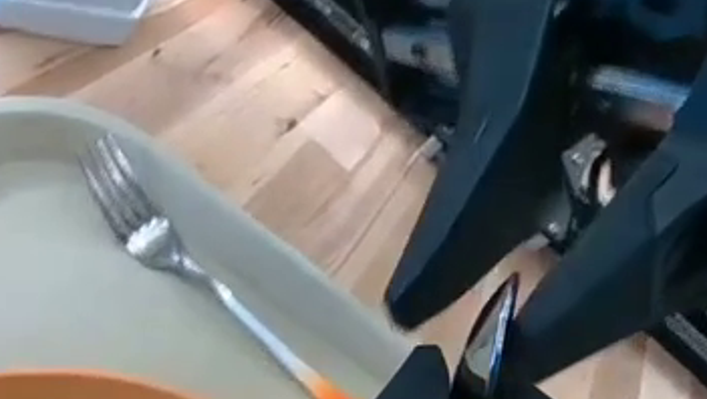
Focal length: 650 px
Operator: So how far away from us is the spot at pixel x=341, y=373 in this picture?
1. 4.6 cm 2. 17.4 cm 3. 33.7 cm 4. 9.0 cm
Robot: 3
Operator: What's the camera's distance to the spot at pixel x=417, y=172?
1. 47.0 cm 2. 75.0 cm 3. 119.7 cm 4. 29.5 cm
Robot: 1
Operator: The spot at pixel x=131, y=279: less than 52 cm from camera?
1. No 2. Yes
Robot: 2
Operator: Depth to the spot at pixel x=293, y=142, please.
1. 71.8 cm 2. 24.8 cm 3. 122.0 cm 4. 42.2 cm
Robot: 4
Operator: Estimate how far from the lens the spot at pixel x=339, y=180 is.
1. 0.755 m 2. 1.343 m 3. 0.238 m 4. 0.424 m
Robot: 4
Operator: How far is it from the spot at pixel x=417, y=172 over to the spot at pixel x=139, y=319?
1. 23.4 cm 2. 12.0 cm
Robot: 1
